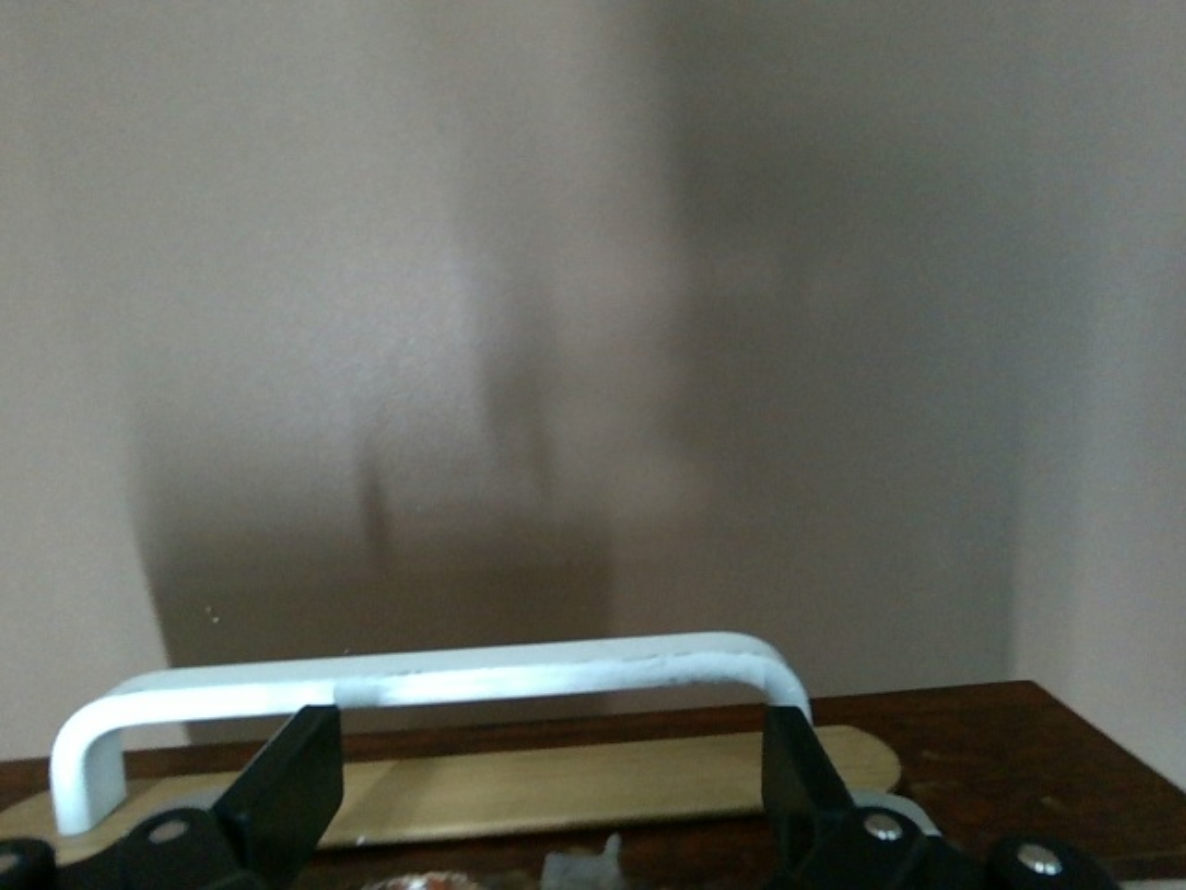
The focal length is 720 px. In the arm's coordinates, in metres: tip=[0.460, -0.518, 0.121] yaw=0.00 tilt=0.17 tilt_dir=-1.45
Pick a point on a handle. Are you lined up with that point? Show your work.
Handle: at (88, 787)
Where the gripper would land: (566, 526)
Error right in the image ≈ -0.105 m
Error up in the image ≈ -0.009 m
Image right, in the arm's axes = (cos(yaw), sin(yaw)) = (cos(0.00), sin(0.00)) = (1.000, 0.000)
Image up, in the arm's axes = (-sin(yaw), cos(yaw)) = (0.000, 1.000)
Move = error right * image right + error up * image up = -0.105 * (1.000, 0.000) + (-0.009) * (0.000, 1.000) = (-0.105, -0.009) m
New position = tip + move = (0.460, -0.518) + (-0.105, -0.009) = (0.355, -0.527) m
Length of the move = sqrt((-0.105)^2 + (-0.009)^2) = 0.105 m
Lined up (within 0.02 m)? 0.105 >= 0.02, so no
